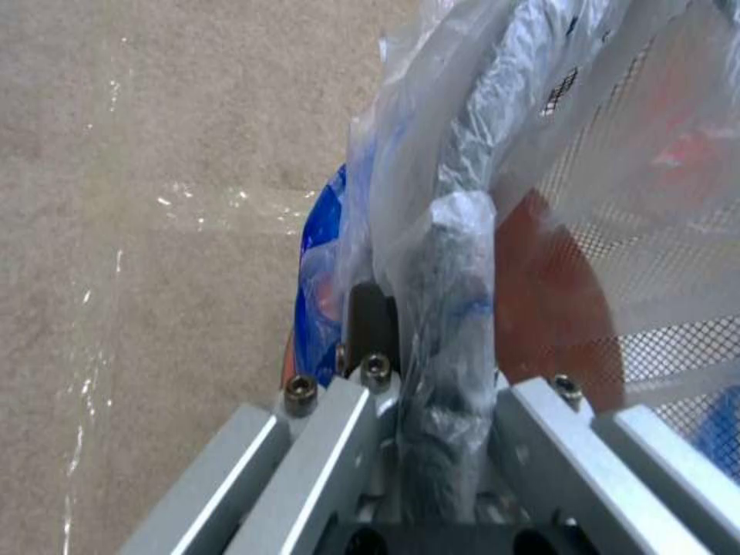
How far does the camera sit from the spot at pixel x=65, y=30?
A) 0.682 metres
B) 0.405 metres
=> B) 0.405 metres
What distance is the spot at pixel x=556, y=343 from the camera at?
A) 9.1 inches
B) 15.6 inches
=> A) 9.1 inches
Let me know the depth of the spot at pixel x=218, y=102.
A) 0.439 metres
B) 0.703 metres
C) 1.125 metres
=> A) 0.439 metres
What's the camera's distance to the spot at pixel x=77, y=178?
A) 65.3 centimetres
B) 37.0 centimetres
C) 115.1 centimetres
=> B) 37.0 centimetres
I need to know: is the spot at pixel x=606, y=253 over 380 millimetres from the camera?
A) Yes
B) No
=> B) No
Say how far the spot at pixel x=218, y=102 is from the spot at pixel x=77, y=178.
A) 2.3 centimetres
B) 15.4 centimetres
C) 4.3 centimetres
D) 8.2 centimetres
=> B) 15.4 centimetres
